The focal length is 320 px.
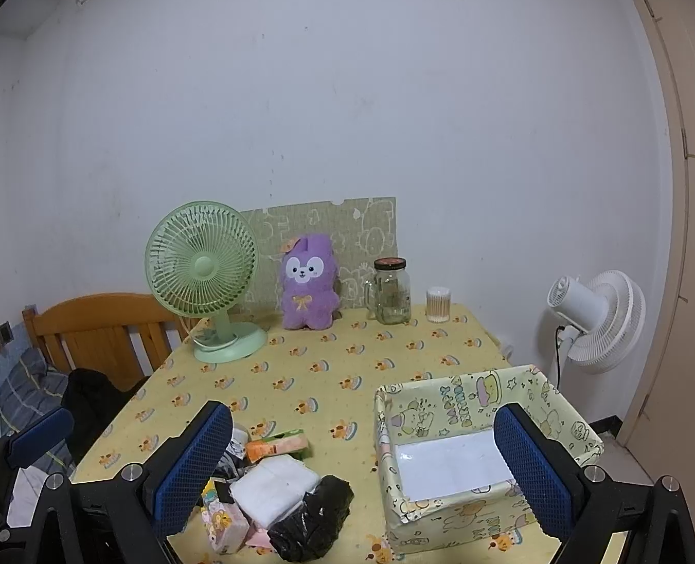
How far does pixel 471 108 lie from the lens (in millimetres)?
672

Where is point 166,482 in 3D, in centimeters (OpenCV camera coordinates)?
(-4.8, 5.0, 6.0)

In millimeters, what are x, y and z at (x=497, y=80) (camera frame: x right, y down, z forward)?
(380, -545, 643)

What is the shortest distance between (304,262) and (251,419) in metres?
0.385

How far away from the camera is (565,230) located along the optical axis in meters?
0.745

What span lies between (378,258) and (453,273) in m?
0.200

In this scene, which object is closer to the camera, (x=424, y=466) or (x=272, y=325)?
(x=424, y=466)

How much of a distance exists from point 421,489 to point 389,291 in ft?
1.506

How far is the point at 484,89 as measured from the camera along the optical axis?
25.76 inches

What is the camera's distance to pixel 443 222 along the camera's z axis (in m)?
0.757

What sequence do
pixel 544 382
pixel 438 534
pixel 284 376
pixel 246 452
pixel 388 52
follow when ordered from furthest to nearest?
pixel 388 52 → pixel 284 376 → pixel 246 452 → pixel 544 382 → pixel 438 534

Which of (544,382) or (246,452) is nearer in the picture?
(544,382)

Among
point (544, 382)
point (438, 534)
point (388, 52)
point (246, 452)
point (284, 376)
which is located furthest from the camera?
point (388, 52)

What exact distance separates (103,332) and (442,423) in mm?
1047

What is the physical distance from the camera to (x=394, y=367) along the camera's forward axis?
1.751 feet

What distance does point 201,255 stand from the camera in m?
0.501

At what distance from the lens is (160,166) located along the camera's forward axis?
28.20 inches

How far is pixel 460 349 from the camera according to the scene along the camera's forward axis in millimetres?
564

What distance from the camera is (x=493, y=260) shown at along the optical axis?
2.556ft

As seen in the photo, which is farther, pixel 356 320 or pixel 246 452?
pixel 356 320

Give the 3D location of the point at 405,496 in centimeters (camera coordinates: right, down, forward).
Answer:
(4.0, 15.3, 18.6)

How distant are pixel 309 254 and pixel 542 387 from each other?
0.563 meters

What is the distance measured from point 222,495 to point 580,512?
0.313 metres
